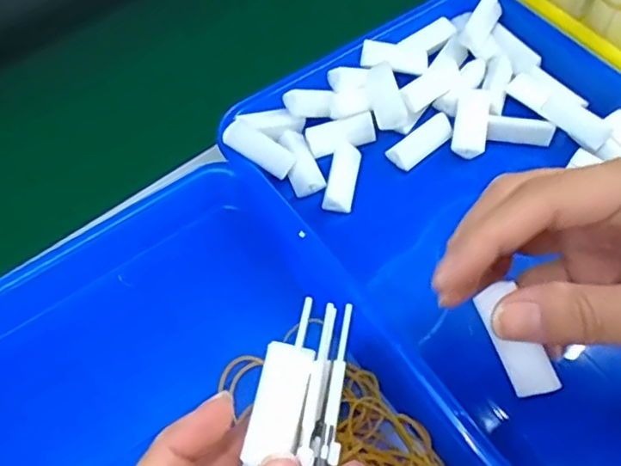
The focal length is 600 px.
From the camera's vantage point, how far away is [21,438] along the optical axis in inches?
12.62

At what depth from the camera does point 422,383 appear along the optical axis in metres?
0.301

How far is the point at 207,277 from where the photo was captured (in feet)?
1.230

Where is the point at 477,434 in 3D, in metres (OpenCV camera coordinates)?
(0.081, 0.097, 0.289)

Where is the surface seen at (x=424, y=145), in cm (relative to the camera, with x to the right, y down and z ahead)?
(7.5, -5.7, 39.4)

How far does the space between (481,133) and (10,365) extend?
31.9 cm

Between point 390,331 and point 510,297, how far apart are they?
0.342 ft

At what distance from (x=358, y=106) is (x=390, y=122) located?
0.027 metres

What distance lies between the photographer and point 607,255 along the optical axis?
0.262 m

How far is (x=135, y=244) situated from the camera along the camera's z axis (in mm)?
383

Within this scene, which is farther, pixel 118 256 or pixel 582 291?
pixel 118 256

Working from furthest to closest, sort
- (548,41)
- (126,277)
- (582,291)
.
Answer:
(548,41), (126,277), (582,291)

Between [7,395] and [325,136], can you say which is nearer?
[7,395]

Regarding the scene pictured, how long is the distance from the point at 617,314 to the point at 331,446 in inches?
4.64

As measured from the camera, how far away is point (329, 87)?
41.1 cm

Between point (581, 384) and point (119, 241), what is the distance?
0.288 meters

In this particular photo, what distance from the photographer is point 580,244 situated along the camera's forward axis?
26.7 centimetres

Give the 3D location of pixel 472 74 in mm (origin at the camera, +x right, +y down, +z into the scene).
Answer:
(114, -112, 422)

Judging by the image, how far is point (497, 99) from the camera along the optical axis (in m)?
0.411

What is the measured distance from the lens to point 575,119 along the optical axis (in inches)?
15.11

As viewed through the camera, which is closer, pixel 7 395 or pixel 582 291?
pixel 582 291

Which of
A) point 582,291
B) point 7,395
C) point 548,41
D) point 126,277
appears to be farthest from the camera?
point 548,41

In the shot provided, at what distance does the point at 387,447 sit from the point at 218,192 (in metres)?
0.184
